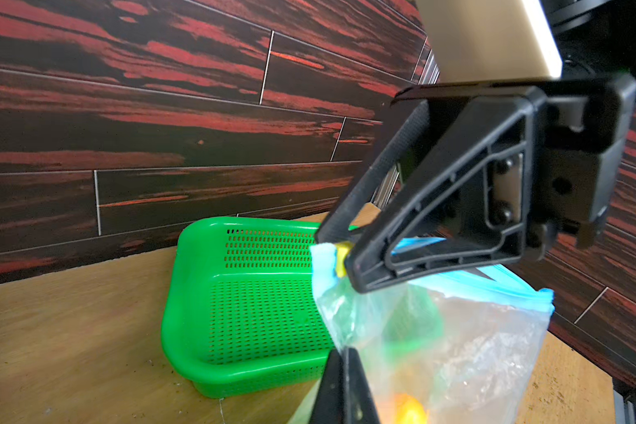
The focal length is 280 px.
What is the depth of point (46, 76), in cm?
29.2
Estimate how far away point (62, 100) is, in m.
0.310
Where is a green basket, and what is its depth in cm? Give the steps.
Pixel: (244, 333)
Endpoints: (232, 217), (252, 391)
Apparent size = √((252 − 232)² + (391 − 217)²) = 175 px
True size ≈ 23.5 cm
Distance from the camera = focal length × true size ÷ apparent size = 280 × 23.5 ÷ 175 = 37.6 cm
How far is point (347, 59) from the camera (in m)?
0.588
